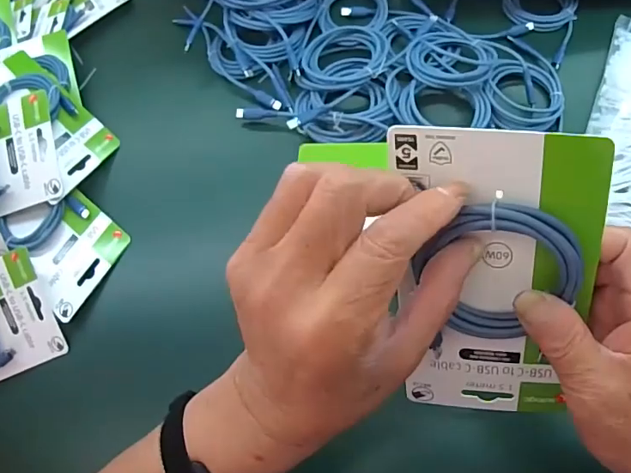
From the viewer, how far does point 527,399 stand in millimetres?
286

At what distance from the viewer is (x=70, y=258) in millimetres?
449

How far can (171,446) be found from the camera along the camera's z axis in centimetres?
26.7

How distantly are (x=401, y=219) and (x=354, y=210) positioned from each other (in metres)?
0.019

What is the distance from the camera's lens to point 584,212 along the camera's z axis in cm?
21.0

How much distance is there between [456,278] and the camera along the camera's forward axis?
0.228 m

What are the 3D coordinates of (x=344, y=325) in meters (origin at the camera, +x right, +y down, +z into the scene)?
(0.010, 0.032, 0.192)

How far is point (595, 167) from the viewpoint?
0.199m

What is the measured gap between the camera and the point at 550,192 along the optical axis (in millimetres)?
211

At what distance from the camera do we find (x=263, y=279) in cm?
21.3

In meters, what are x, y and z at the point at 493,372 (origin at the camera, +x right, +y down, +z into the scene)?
(0.098, 0.078, 0.281)

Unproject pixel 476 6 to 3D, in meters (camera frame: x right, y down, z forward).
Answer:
(0.171, -0.259, 0.532)

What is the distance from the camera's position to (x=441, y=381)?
0.979 ft
